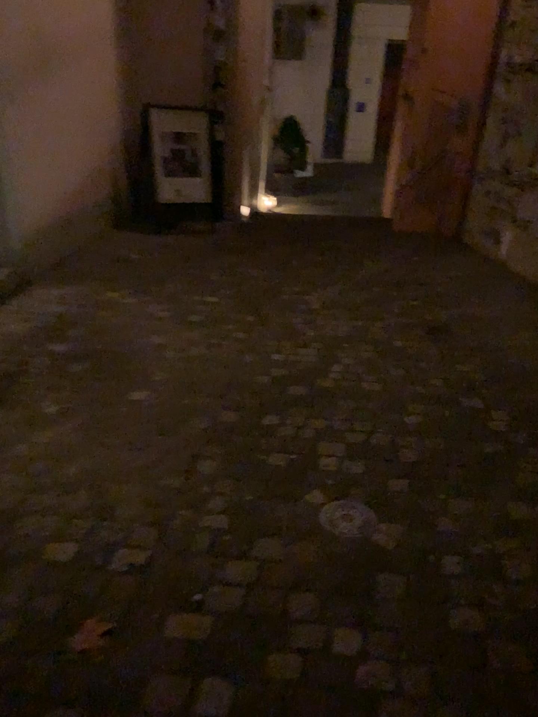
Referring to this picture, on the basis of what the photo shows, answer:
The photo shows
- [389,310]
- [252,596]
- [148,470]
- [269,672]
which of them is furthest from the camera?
[389,310]

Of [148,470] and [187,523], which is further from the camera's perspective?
[148,470]

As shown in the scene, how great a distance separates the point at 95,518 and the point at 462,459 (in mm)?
1394

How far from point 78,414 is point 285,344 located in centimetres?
135

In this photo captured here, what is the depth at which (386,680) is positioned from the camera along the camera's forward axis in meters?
1.44

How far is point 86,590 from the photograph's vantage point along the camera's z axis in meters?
1.63

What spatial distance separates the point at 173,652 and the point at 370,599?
0.55 metres

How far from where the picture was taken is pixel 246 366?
125 inches

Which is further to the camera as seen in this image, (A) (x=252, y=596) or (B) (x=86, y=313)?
(B) (x=86, y=313)

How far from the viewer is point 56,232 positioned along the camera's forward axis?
14.3 ft

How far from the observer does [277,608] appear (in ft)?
5.31

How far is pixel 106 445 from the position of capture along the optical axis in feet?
7.72

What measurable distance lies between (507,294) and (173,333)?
2400 millimetres

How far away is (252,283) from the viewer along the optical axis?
4.38 m

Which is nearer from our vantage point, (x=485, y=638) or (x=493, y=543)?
(x=485, y=638)

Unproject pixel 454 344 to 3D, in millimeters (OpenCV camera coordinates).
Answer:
(1095, -37, 3506)

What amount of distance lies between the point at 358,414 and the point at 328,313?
4.52ft

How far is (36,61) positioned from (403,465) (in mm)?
3391

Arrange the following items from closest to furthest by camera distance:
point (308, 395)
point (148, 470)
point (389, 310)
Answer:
point (148, 470) < point (308, 395) < point (389, 310)

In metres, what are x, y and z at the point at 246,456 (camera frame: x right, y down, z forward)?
(-0.08, 0.42, 2.35)

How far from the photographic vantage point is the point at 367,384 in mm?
3010

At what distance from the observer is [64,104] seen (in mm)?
4164

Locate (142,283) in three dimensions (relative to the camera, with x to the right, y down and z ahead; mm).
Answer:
(-883, -479, 4207)
